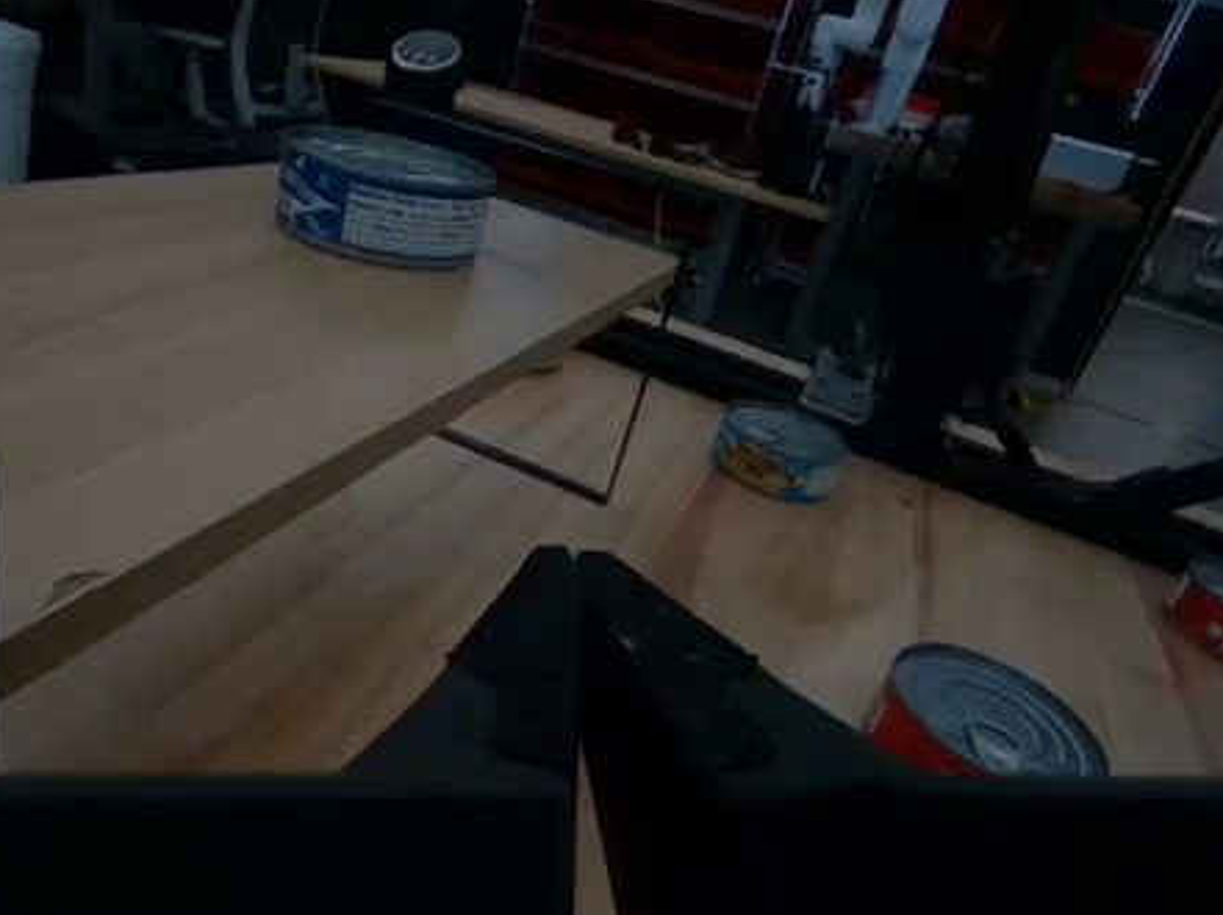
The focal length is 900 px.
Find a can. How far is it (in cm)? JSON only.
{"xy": [381, 201], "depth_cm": 32.4}
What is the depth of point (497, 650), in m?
0.077
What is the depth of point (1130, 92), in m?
3.798
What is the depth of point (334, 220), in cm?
32.7
